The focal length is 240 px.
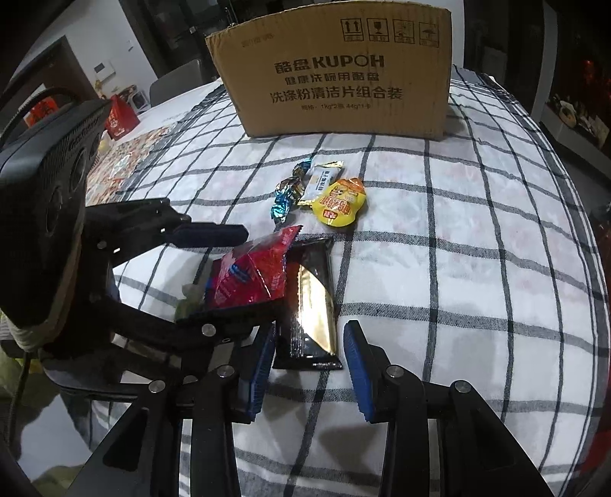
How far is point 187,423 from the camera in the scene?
0.399ft

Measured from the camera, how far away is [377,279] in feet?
0.49

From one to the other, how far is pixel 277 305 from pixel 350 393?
0.07 metres

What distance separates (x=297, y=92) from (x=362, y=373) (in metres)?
0.24

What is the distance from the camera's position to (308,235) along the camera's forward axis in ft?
0.58

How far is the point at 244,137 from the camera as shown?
274 millimetres

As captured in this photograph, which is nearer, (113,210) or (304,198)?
(113,210)

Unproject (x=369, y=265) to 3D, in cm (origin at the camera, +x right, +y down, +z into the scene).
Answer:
(4.0, 0.2, 15.4)

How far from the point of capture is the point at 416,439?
0.05m

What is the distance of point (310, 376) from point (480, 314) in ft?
0.38

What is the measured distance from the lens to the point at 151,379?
73 millimetres

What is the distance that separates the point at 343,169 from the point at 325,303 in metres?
0.13

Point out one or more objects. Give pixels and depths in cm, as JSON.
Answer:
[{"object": "yellow pouch", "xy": [340, 203], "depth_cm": 16.2}, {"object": "cardboard box", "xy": [336, 72], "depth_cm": 16.4}]

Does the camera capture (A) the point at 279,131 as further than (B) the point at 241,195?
Yes

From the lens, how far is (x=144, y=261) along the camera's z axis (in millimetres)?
207

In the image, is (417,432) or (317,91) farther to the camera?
(317,91)

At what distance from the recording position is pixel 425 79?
142 millimetres

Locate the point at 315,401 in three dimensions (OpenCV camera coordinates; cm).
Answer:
(0.4, 8.1, 12.0)
